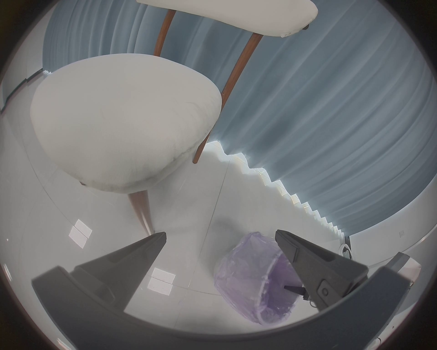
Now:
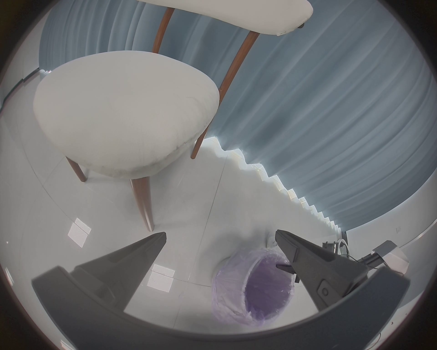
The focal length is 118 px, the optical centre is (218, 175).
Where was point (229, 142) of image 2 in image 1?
[232, 146]
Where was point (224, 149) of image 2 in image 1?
[226, 153]
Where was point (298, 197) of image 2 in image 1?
[301, 202]
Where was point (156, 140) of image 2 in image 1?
[151, 152]
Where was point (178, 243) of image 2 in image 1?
[178, 248]
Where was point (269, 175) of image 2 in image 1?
[272, 180]
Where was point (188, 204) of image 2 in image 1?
[190, 209]
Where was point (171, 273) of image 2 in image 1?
[172, 278]
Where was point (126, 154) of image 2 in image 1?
[119, 167]
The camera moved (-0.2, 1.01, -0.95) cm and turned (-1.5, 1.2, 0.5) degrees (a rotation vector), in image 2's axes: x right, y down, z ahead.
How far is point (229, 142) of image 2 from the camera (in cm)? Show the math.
In image 1: (232, 146)
Lens distortion: small
With the camera's turn undone = (232, 146) rotated by (1.5, -1.2, -0.5) degrees = (229, 143)
Shift in y = 143 - 142 = 1 px, too small to triangulate
Estimated depth ≈ 68.9 cm
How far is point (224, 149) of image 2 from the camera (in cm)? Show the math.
In image 1: (226, 153)
Lens distortion: small
With the camera's turn undone = (226, 153) rotated by (1.5, -1.2, -0.5) degrees = (223, 150)
Shift in x = 223 - 224 = -1 px, too small to triangulate
Estimated depth ≈ 74.6 cm
